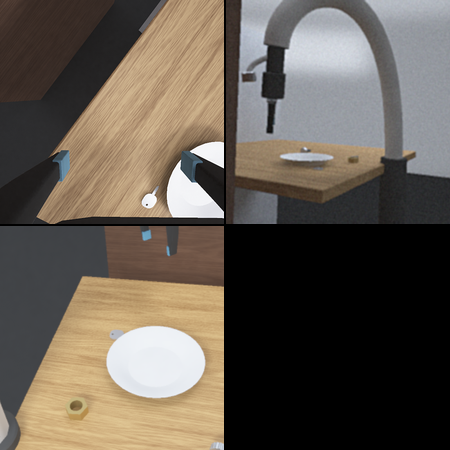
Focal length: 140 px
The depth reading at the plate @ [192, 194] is 26.7 cm.
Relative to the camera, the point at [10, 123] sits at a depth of 96.9 cm.
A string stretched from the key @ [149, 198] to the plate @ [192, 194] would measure 8.4 cm.
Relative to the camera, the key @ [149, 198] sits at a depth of 25.5 cm.
